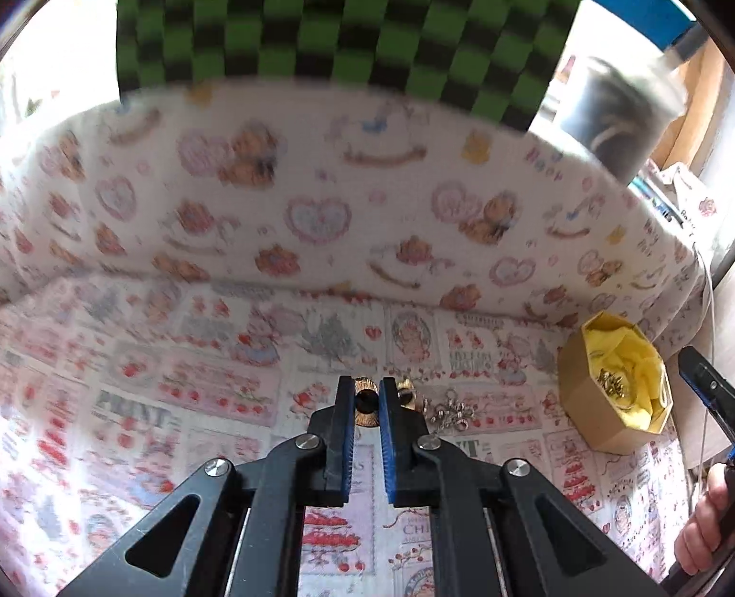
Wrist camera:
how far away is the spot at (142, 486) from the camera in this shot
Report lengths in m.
0.090 meters
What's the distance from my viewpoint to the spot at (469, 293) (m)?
0.202 meters
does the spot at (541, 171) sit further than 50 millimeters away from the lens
Yes
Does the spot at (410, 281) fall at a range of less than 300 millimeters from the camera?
Yes
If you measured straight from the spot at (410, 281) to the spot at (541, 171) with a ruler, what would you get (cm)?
10.9 centimeters
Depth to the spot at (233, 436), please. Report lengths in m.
0.125 meters
